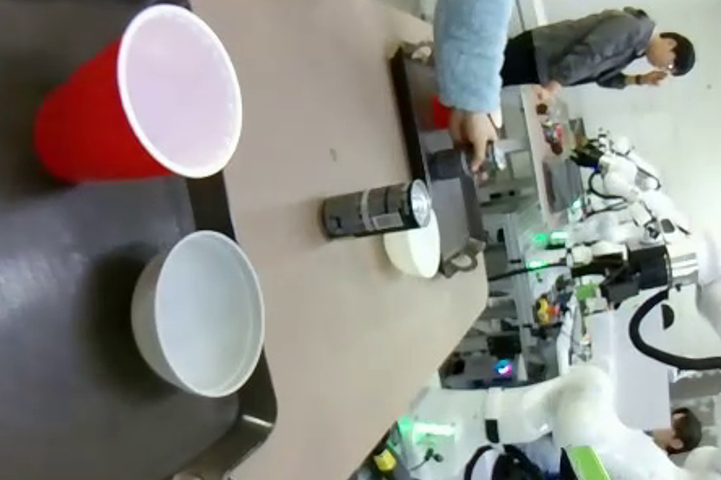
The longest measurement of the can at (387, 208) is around 11.8 centimetres.
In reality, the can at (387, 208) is 4.8 centimetres wide.
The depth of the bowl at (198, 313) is 42.0 centimetres.
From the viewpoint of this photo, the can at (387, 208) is 60.0 centimetres away.
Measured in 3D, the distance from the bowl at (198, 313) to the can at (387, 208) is 24.7 centimetres.
